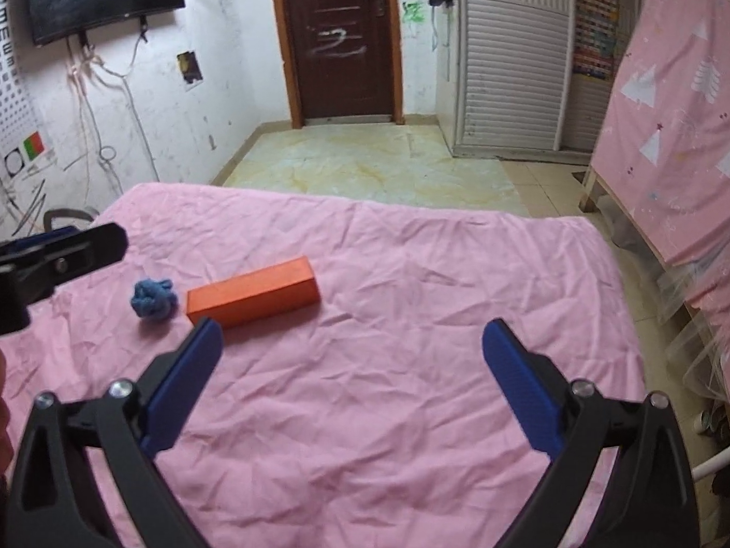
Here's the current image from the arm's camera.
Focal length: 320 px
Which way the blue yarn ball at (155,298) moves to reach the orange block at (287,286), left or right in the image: right.
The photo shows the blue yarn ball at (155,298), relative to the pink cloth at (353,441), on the left.
